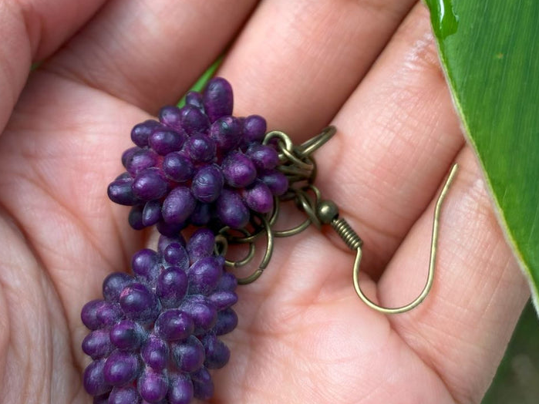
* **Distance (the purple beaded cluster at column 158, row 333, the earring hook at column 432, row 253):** 4.7cm
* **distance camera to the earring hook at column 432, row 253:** 19.1cm
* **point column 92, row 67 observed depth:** 20.7cm
